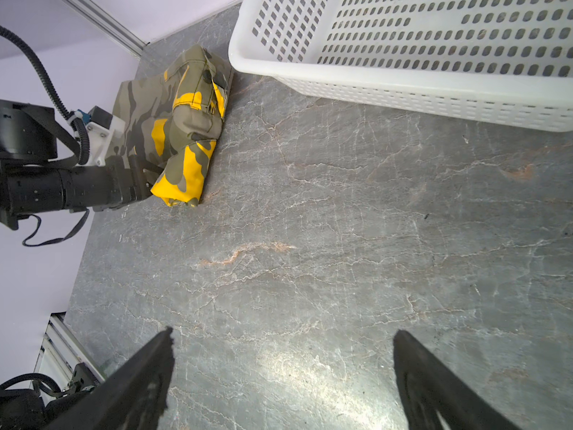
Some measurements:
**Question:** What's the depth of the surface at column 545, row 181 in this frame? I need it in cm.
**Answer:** Around 19.6 cm.

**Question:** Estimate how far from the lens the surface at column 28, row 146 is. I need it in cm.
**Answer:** About 24.9 cm.

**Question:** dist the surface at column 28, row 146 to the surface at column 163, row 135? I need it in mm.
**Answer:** 204 mm or so.

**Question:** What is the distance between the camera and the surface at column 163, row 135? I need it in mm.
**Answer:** I'd say 435 mm.

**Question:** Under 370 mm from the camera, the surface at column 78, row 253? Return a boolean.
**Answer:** False

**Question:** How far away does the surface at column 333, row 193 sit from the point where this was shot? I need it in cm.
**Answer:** That's 28.5 cm.

